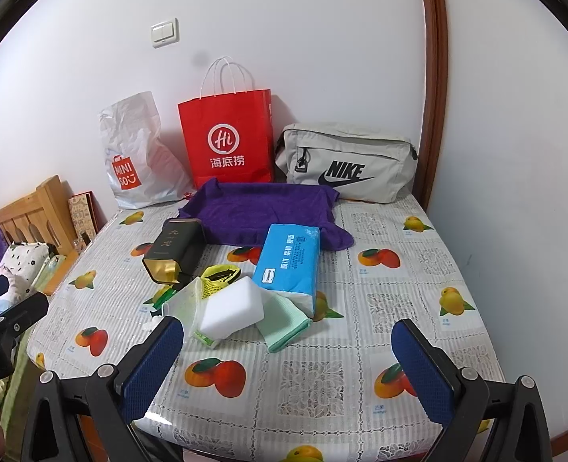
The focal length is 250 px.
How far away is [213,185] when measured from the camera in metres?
0.64

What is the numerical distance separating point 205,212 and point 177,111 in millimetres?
365

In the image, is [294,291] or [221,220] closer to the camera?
[294,291]

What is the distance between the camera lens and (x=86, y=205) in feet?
2.56

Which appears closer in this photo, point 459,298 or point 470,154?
point 459,298

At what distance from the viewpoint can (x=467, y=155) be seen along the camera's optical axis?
0.51m

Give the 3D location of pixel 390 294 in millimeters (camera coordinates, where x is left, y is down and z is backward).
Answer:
(-175, 102, -366)

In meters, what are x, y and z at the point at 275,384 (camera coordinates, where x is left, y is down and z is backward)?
(0.011, 0.187, -0.258)

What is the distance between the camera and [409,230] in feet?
1.66

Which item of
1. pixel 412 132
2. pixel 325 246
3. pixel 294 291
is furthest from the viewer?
pixel 412 132

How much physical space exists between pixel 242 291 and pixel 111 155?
1.838ft

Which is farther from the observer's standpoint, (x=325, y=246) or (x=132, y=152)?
(x=132, y=152)

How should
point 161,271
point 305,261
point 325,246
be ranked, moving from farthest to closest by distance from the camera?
point 325,246
point 161,271
point 305,261

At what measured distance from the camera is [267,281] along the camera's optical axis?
0.33m

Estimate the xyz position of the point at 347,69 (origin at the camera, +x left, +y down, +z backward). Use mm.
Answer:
(-180, -471, -583)

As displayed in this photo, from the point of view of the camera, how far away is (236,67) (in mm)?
586

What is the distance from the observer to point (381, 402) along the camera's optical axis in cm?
22.5

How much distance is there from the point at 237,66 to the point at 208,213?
0.43 m

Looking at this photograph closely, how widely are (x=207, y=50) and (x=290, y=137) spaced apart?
0.38 metres

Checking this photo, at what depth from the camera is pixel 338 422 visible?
212mm

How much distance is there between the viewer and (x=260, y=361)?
11.30 inches

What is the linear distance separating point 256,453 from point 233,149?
0.63 meters

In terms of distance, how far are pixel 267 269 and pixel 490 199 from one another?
54.0 cm
